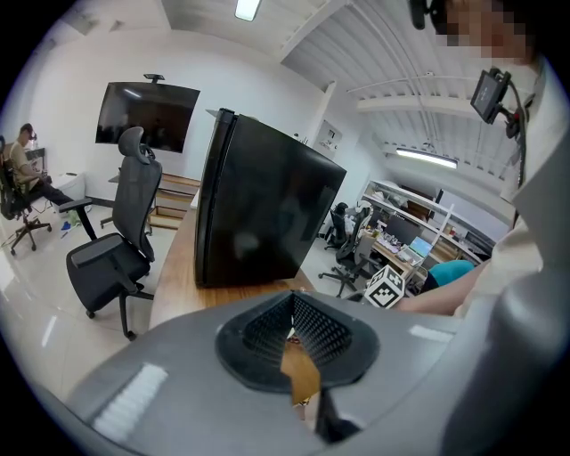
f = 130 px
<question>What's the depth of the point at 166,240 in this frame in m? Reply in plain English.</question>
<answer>Depth: 1.25 m.</answer>
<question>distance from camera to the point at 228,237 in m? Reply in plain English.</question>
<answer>Its depth is about 0.32 m.</answer>
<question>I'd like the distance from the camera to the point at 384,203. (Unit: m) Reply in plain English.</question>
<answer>Estimated at 2.78 m.</answer>
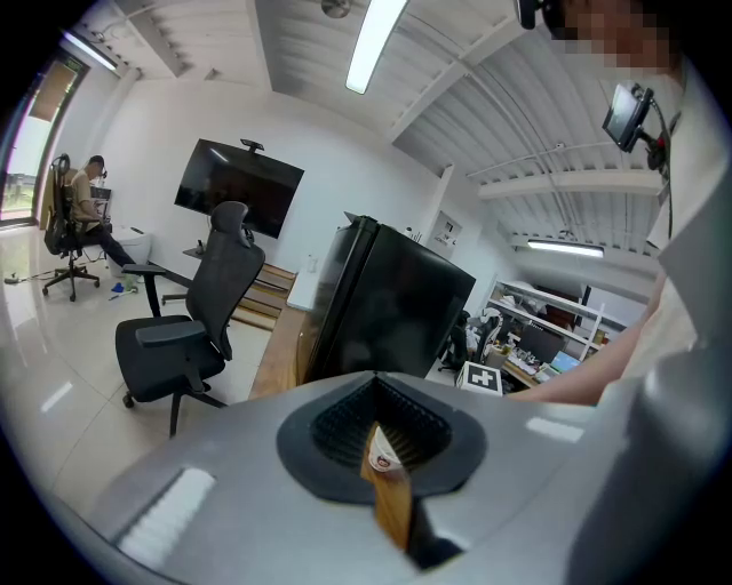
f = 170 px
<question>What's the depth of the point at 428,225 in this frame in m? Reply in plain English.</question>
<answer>Depth: 2.16 m.</answer>
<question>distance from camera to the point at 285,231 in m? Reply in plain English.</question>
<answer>Its depth is about 1.78 m.</answer>
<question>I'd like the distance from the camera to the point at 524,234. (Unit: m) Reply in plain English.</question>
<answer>Estimated at 2.71 m.</answer>
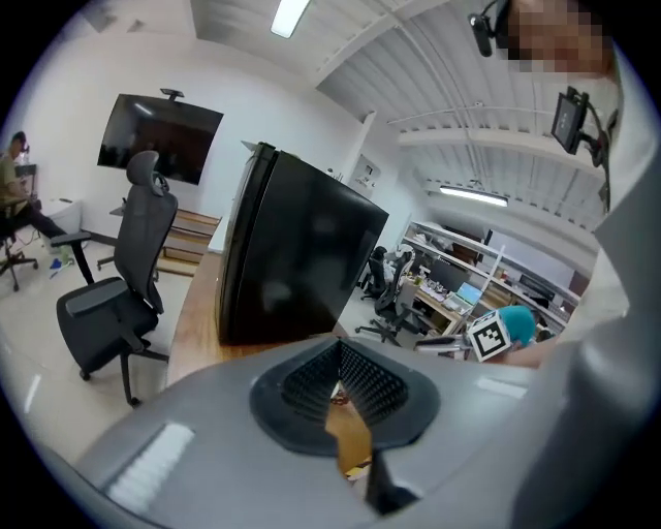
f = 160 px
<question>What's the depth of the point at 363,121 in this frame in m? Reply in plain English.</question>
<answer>Depth: 1.90 m.</answer>
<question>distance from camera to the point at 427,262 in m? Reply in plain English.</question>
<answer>Its depth is about 3.30 m.</answer>
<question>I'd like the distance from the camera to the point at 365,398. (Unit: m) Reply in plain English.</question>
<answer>Estimated at 0.08 m.</answer>
